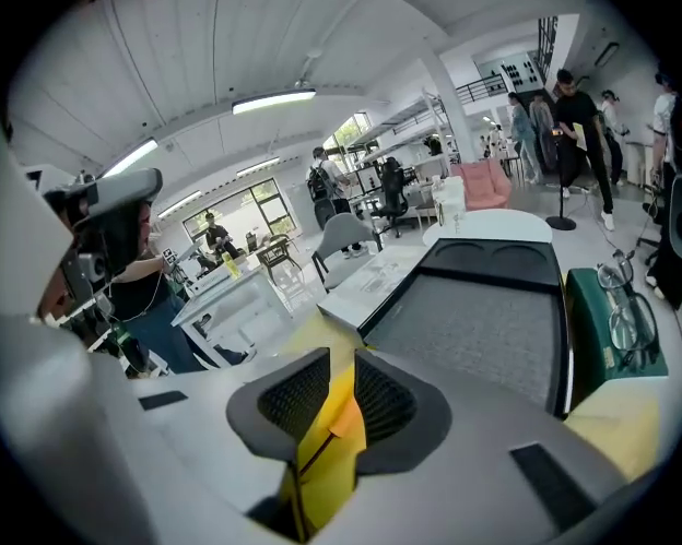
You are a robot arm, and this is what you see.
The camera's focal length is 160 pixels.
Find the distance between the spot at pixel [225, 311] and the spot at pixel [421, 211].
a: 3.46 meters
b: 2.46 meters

b

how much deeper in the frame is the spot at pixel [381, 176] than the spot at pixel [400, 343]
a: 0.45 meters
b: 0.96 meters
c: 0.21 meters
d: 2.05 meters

d

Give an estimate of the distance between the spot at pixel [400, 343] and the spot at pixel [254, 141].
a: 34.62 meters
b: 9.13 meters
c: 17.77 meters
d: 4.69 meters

d

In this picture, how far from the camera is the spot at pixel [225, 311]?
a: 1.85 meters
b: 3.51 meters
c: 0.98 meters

c

